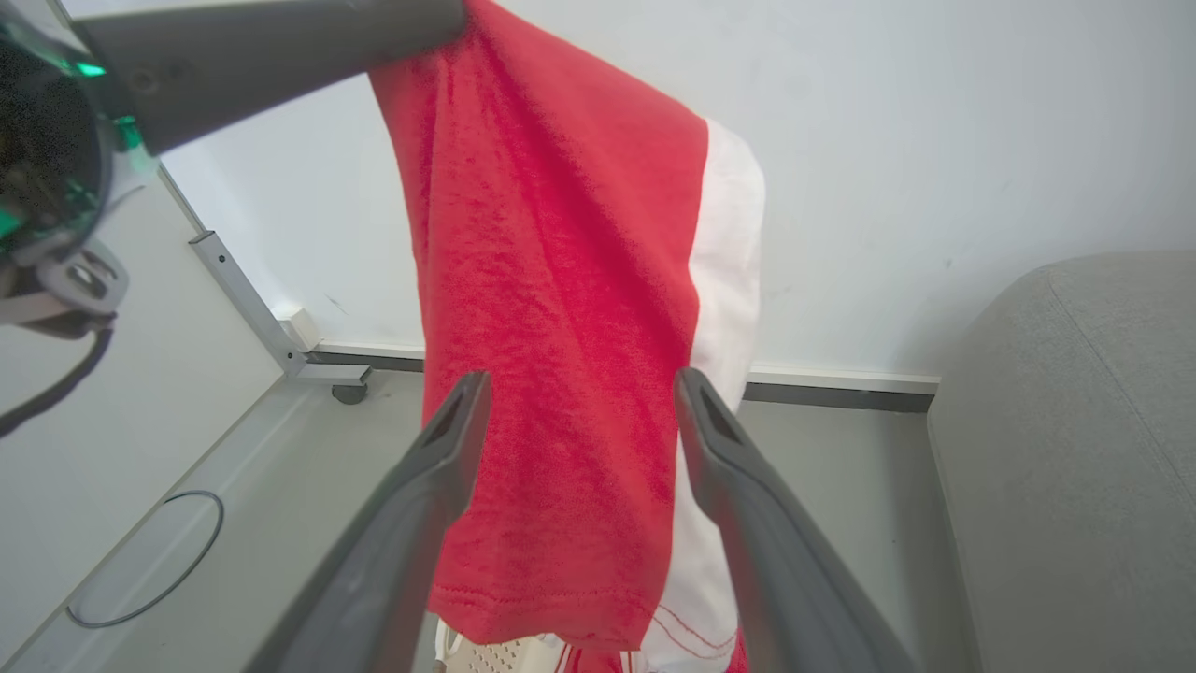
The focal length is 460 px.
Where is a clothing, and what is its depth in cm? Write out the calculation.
Position in the image: (561, 279)
Edges: (424, 336), (754, 336)
Span in pixels = 754 − 424 = 330 px
Real span ≈ 12.0 cm
Distance = focal length × real span ÷ span in pixels = 460 × 12.0 ÷ 330 = 16.7 cm
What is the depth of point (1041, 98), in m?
0.410
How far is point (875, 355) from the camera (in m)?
0.635
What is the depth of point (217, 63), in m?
0.116
